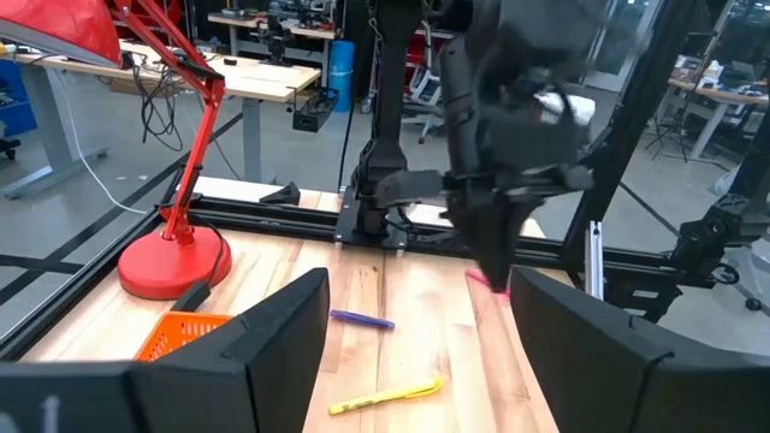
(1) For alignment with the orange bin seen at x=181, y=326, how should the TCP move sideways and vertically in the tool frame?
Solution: Left 240 millimeters / down 201 millimeters.
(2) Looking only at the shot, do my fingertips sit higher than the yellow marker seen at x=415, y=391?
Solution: Yes.
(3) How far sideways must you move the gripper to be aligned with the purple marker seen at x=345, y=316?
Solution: Left 69 millimeters.
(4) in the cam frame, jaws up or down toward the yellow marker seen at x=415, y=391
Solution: Down.
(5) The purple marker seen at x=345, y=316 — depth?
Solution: 529 millimeters.
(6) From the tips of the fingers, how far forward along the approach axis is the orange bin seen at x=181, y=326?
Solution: 264 millimeters.
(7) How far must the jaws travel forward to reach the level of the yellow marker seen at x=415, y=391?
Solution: 254 millimeters.
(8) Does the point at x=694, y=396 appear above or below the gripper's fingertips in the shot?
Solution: Below.
